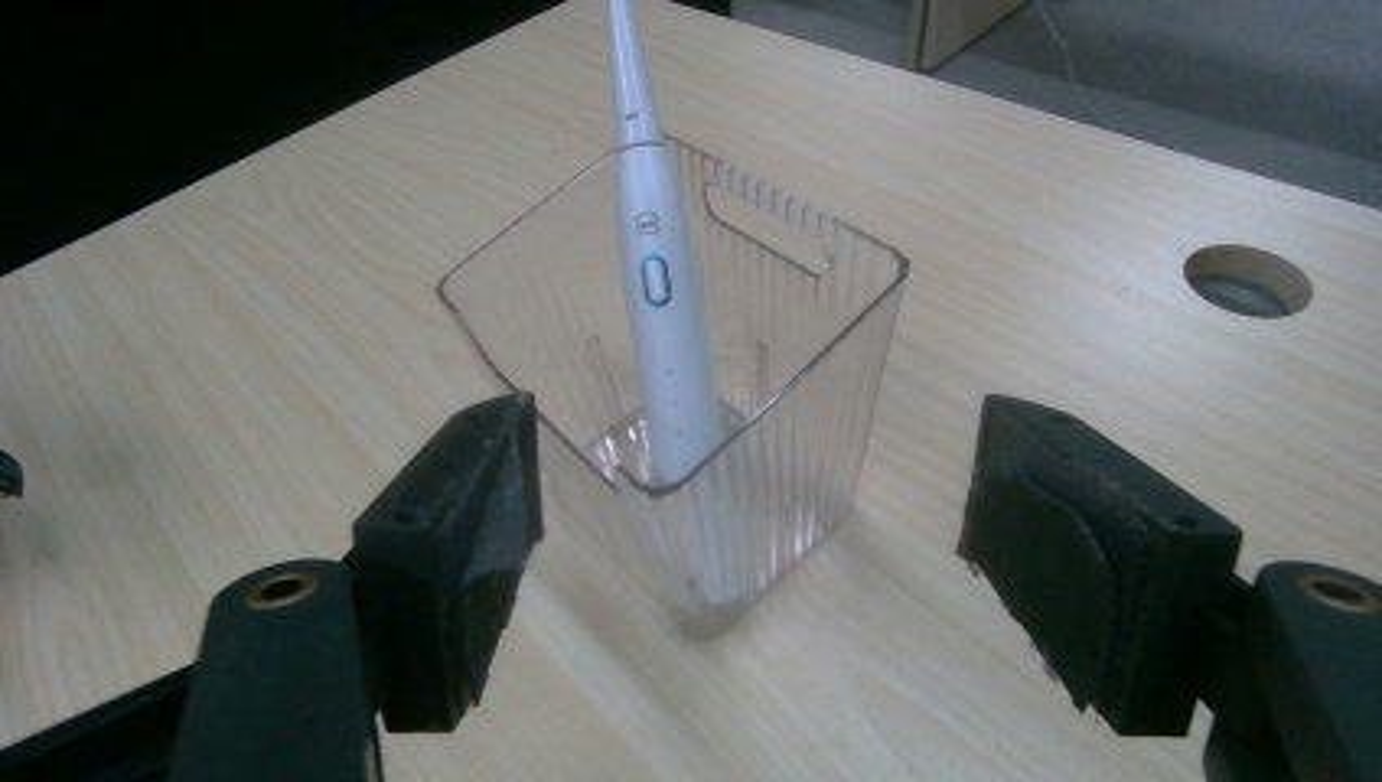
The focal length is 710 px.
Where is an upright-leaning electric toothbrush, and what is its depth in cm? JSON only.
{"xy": [660, 268], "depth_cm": 22.0}
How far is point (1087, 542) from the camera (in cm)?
7.4
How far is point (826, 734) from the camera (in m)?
0.220
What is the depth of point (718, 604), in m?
0.225
